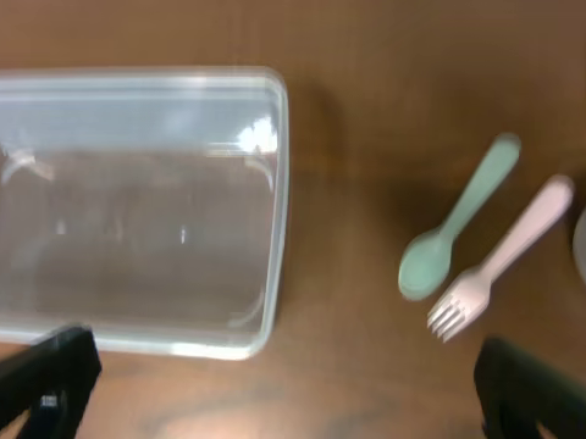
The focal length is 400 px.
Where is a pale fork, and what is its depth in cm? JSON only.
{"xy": [462, 304], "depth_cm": 30.0}
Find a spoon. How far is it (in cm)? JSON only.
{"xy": [424, 268], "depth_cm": 31.1}
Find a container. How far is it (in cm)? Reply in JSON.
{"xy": [90, 181], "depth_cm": 37.2}
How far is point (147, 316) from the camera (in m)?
0.331
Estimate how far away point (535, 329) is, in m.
0.295
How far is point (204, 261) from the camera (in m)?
0.339
